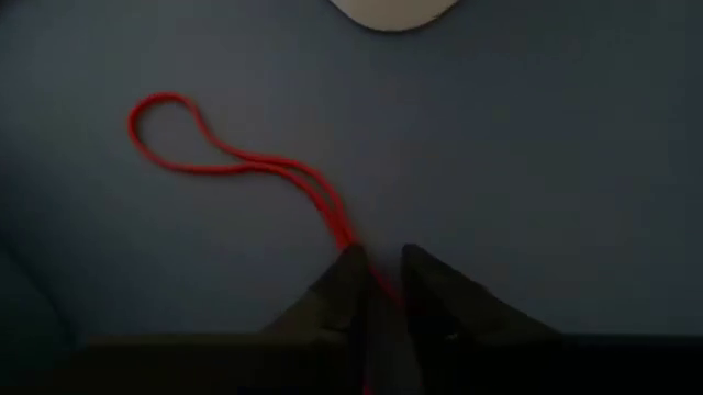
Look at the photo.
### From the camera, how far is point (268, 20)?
0.116 m.

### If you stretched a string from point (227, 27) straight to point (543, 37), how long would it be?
0.098 m.

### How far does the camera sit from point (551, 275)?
0.085 m.

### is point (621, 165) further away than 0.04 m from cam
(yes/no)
Yes.

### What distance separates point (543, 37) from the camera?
0.100 m.

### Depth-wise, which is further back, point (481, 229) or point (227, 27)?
Point (227, 27).

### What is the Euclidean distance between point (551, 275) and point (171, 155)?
0.112 m.

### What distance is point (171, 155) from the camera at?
0.110 m.

